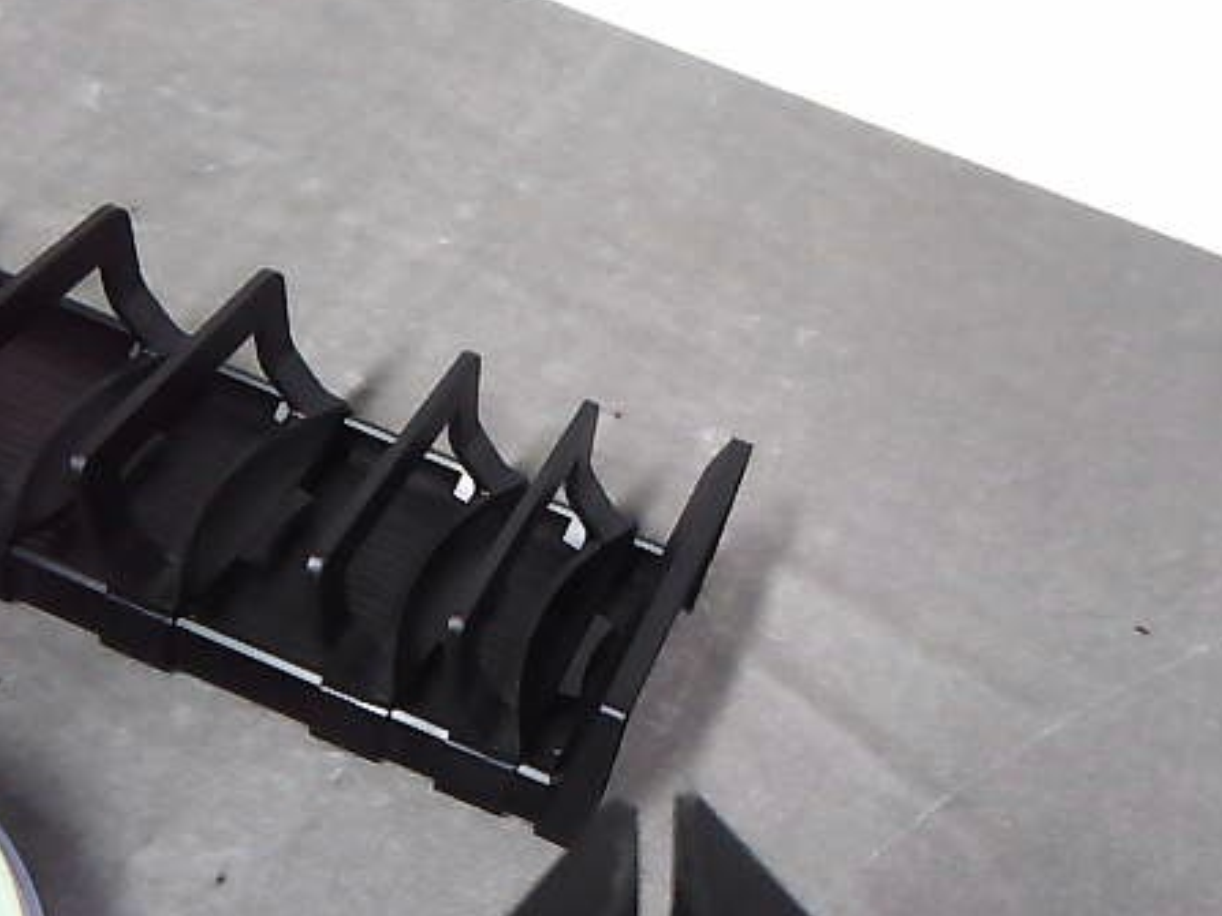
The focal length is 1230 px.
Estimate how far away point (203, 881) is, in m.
0.35
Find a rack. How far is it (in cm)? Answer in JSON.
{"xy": [272, 509], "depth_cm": 41.2}
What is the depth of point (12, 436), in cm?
40.2
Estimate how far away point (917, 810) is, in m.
0.41
